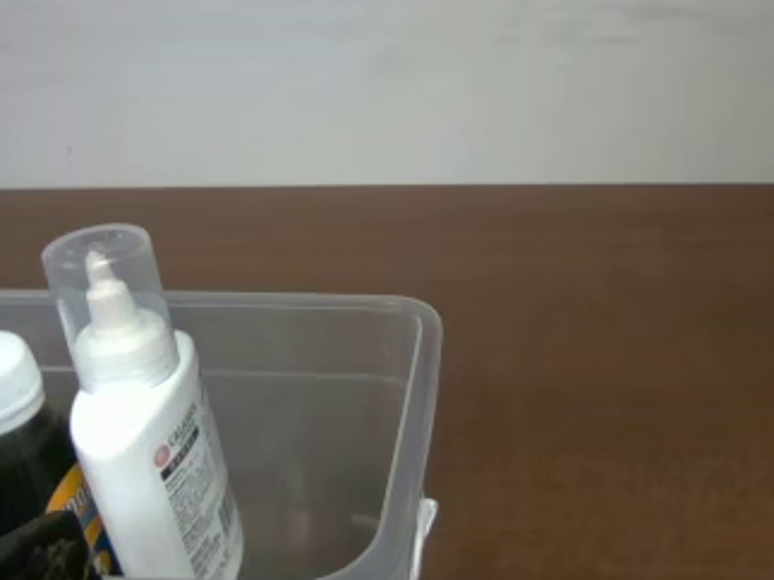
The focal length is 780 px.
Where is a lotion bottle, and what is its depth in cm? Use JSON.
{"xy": [142, 418], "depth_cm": 23.3}
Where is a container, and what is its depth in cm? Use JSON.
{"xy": [317, 358], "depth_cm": 29.4}
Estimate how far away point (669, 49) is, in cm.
56.9
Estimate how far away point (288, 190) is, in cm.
62.5
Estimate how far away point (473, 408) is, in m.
0.385
